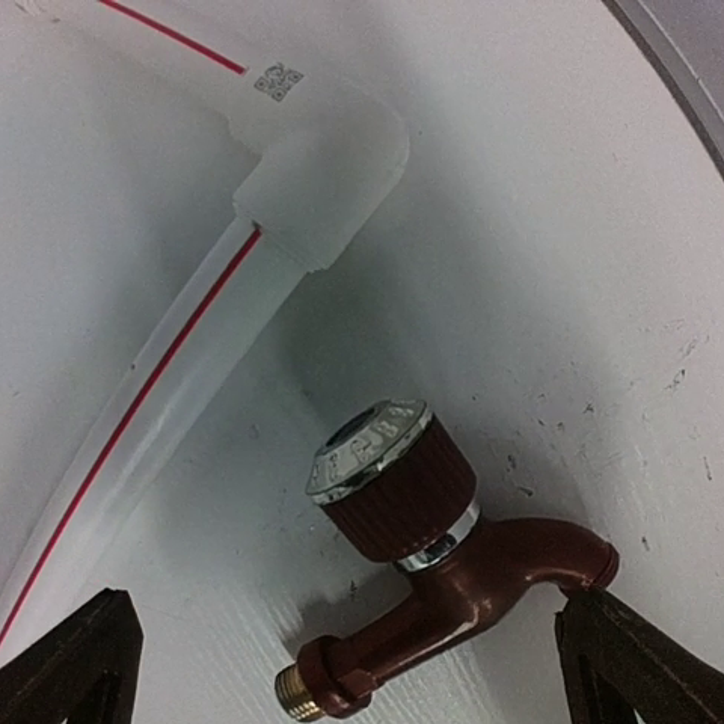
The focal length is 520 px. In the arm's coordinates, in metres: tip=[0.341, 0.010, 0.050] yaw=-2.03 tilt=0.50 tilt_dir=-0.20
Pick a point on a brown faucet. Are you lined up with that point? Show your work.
Brown faucet: at (391, 481)
Where the gripper would land: (374, 566)
Gap right in the picture ≈ 0.005 m
Gap up in the picture ≈ 0.025 m
Picture right, in the arm's axes = (cos(yaw), sin(yaw)) = (cos(-2.03), sin(-2.03)) = (-0.443, -0.896)
Picture up, in the arm's axes = (-sin(yaw), cos(yaw)) = (0.896, -0.443)
Move = gap right * picture right + gap up * picture up = 0.005 * (-0.443, -0.896) + 0.025 * (0.896, -0.443) = (0.020, -0.016) m
Target = tip + move = (0.341, 0.010) + (0.020, -0.016) = (0.361, -0.006) m
Length of the move = sqrt(0.020^2 + (-0.016)^2) = 0.026 m
Lined up (within 0.02 m)? 0.026 >= 0.02, so no
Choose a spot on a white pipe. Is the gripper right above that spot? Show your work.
White pipe: at (334, 147)
Where the gripper would land: (374, 566)
Gap right in the picture ≈ -0.009 m
Gap up in the picture ≈ 0.109 m
Picture right, in the arm's axes = (cos(yaw), sin(yaw)) = (cos(-2.03), sin(-2.03)) = (-0.443, -0.896)
Picture up, in the arm's axes = (-sin(yaw), cos(yaw)) = (0.896, -0.443)
Move = gap right * picture right + gap up * picture up = -0.009 * (-0.443, -0.896) + 0.109 * (0.896, -0.443) = (0.102, -0.040) m
Target = tip + move = (0.341, 0.010) + (0.102, -0.040) = (0.443, -0.030) m
Length of the move = sqrt(0.102^2 + (-0.040)^2) = 0.110 m
Lined up (within 0.02 m)? 0.110 >= 0.02, so no
